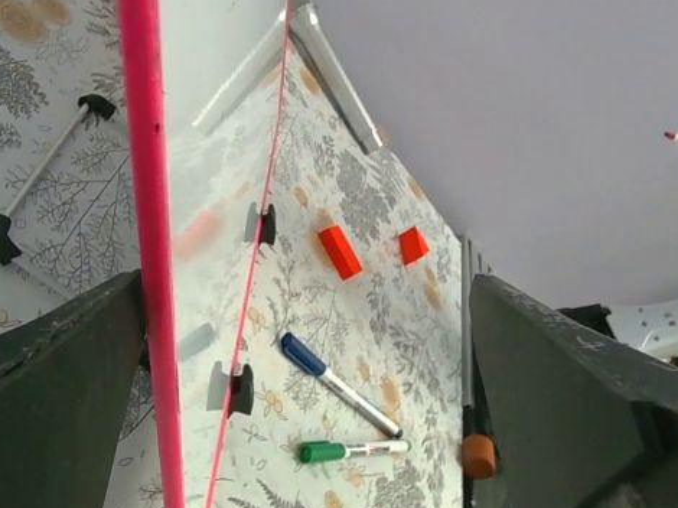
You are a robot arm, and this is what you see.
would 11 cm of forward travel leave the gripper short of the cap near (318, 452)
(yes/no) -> no
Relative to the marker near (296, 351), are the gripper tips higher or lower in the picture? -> higher
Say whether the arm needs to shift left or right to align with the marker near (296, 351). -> left
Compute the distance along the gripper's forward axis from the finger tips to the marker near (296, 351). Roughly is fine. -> roughly 13 cm
